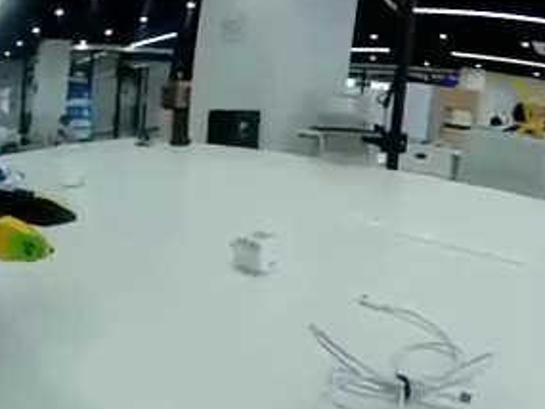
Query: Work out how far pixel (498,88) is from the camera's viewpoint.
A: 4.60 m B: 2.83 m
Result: A
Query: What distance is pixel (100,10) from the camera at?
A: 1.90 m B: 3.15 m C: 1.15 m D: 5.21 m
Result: D
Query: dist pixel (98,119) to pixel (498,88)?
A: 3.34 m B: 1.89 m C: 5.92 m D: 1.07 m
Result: C
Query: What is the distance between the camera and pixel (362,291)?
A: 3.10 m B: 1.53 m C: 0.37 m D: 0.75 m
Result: C
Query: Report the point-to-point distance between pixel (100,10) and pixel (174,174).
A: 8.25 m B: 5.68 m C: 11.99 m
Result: B
